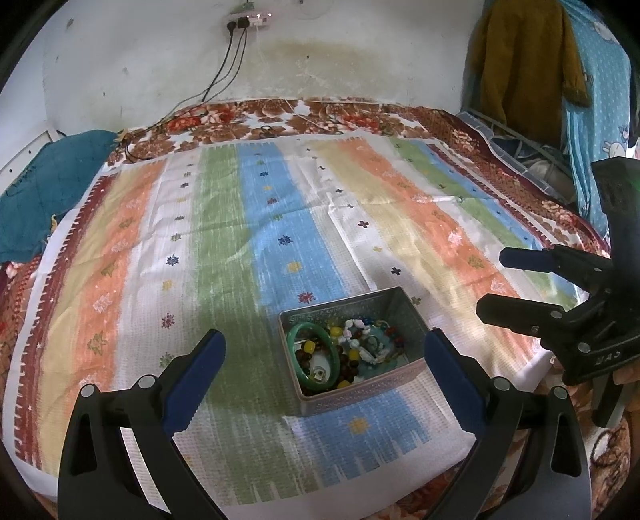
Comparing pixel (434, 379) with pixel (235, 109), the object at greater depth is pixel (235, 109).
The segment joining pixel (215, 237) and pixel (152, 327) has a length of 18.6 cm.
Pixel (399, 391) appears at a camera distance of 23.6 cm.
The z-distance from the camera to pixel (152, 327) is 25.1 cm.
For pixel (215, 237) versus pixel (159, 329), the deeper object is pixel (215, 237).
Pixel (395, 344) is at a depth of 27.7 cm.
